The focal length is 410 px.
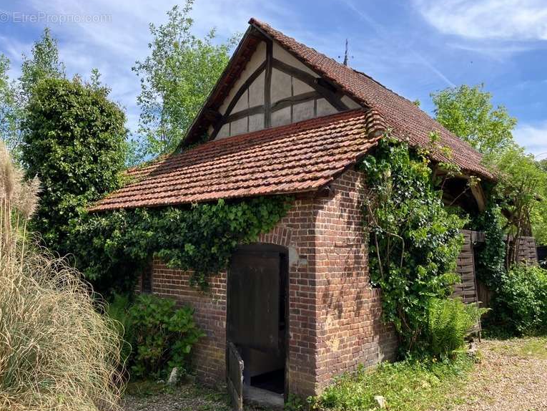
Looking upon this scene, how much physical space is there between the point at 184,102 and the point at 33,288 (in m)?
18.2

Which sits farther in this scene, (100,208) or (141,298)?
(100,208)

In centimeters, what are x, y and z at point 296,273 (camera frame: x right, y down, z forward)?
(33, 97, 587)

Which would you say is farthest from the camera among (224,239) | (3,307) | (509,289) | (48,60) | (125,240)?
(48,60)

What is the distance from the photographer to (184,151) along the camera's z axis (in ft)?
37.3

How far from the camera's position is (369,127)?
273 inches

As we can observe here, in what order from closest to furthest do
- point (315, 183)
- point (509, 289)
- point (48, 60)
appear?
point (315, 183) → point (509, 289) → point (48, 60)

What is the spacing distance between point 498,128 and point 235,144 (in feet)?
69.5

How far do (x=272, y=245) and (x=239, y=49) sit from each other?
556cm

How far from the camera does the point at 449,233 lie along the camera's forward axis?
788 centimetres

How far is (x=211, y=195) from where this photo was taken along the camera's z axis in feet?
22.6

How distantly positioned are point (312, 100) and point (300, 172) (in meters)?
3.13

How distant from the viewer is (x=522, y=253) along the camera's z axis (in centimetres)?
1192

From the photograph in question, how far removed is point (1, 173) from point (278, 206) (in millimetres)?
3666

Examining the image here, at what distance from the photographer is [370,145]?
6.36 meters

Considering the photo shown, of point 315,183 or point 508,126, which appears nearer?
point 315,183

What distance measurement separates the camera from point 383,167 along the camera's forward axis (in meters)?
6.78

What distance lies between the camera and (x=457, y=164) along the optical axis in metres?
8.62

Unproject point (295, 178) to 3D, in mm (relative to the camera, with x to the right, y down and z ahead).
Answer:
(324, -391, 5987)

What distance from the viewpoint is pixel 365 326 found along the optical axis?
6459 mm

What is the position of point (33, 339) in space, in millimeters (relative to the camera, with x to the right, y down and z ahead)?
(-2546, 1421, 4334)

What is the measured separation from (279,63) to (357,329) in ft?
19.9

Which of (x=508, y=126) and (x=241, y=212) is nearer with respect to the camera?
(x=241, y=212)
